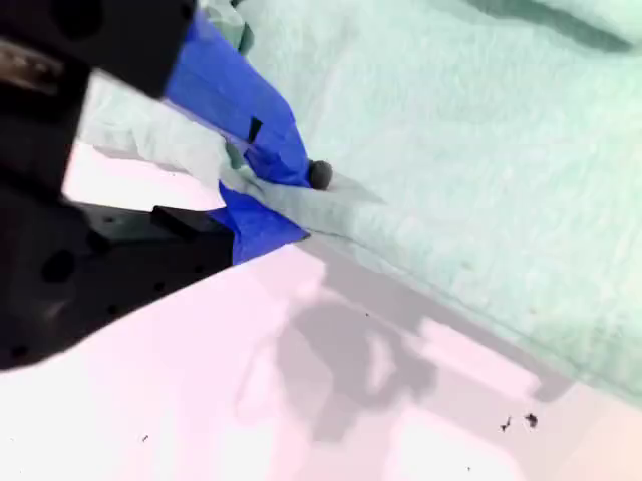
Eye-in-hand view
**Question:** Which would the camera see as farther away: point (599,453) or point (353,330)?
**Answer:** point (353,330)

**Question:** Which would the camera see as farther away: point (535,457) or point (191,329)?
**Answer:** point (191,329)

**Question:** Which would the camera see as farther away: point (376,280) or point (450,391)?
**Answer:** point (376,280)

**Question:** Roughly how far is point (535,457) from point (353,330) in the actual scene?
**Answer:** 0.065 metres

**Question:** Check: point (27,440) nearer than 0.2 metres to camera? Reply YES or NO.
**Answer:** NO

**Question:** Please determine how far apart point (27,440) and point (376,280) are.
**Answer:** 0.232 metres

